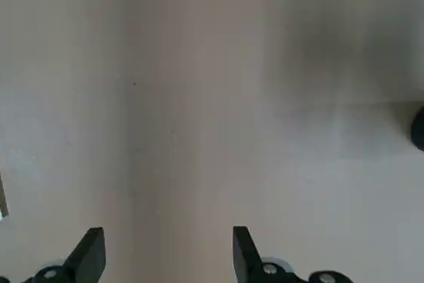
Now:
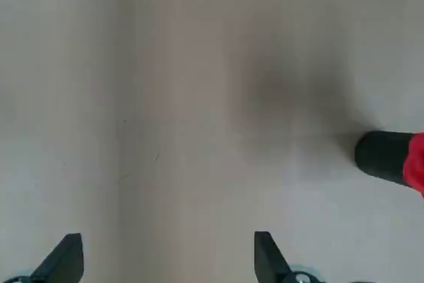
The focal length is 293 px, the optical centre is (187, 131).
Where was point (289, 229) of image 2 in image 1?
[323, 211]
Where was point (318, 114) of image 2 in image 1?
[373, 79]
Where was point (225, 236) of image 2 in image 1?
[251, 218]
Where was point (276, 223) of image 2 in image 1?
[308, 204]
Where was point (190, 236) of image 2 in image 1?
[211, 218]
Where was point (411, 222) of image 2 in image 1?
out of view
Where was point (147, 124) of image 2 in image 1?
[161, 93]
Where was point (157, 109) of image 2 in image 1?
[174, 73]
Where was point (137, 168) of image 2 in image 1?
[150, 145]
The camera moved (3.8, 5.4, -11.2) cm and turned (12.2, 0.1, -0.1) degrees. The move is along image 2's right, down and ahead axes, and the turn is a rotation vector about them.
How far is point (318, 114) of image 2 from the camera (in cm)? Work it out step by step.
Match in image 1: (373, 79)
Lens distortion: small
Without the rotation = (373, 79) rotated by (-12.2, -0.1, 0.1) degrees = (370, 142)
Shift in x = 370 - 318 = 52 px
Pixels from centre = 370 - 187 = 183 px
Depth = (focal length * move right - pixels from centre * move ahead) / shift = (293 * 3.8 - 183 * (-11.2)) / 52 = (1113.4 - (-2049.6)) / 52 = 3163 / 52 = 60.8 cm
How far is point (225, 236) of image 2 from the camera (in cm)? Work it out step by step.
Match in image 1: (251, 218)
Lens distortion: small
Without the rotation = (251, 218) rotated by (-12.2, -0.1, 0.1) degrees = (256, 292)
Shift in y = 292 - 236 = 56 px
Pixels from centre = 292 - 131 = 161 px
Depth = (focal length * move down - pixels from centre * move ahead) / shift = (293 * 5.4 - 161 * (-11.2)) / 56 = (1582.2 - (-1803.2)) / 56 = 3385.4 / 56 = 60.5 cm
